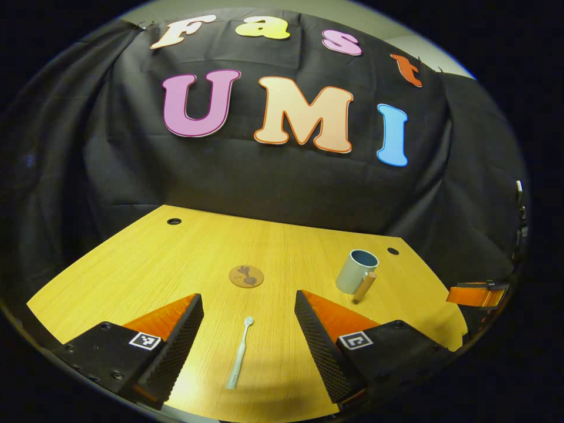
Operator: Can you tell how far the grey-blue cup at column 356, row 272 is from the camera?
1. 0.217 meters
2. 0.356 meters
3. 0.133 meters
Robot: 2
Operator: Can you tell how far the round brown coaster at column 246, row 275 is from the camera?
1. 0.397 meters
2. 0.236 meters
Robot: 1
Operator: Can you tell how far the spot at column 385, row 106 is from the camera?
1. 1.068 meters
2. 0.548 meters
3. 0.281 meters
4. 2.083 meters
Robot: 2
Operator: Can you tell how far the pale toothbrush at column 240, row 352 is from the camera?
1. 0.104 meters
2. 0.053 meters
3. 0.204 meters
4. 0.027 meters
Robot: 3
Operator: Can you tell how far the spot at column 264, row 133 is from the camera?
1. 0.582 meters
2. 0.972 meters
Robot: 1
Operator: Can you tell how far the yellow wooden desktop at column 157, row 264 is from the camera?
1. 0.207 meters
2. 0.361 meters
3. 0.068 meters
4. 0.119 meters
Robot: 2
